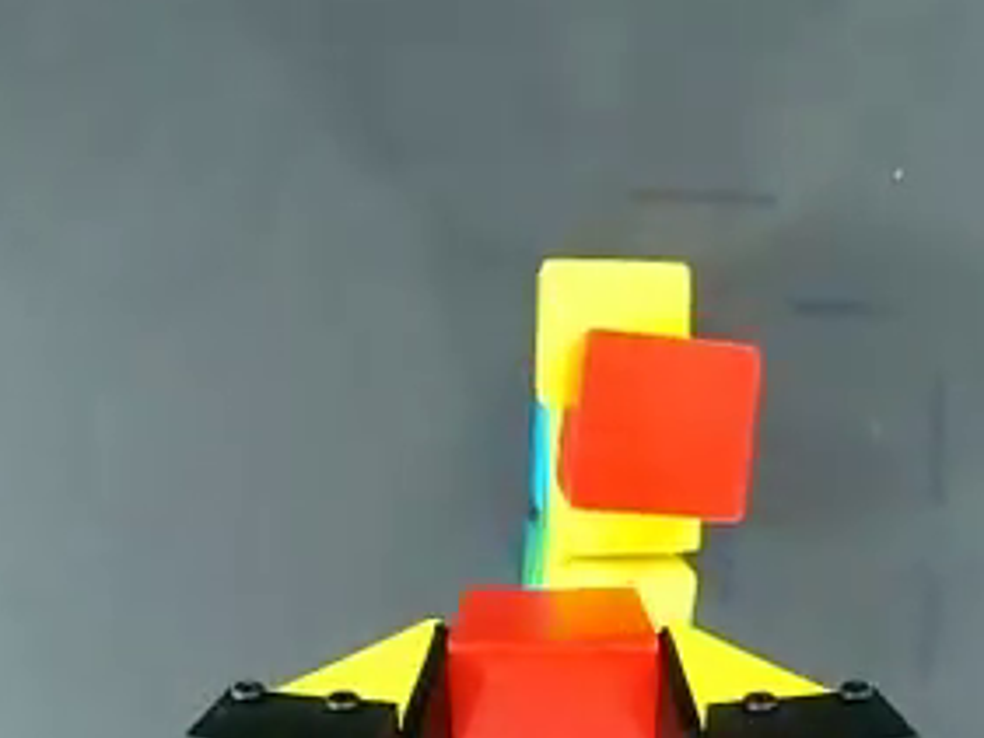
### the red cube @ (x=663, y=424) how wide
Approx. 3.1cm.

### If I'm looking through this camera, how far away is the red cube @ (x=663, y=424)?
Approx. 11.8cm.

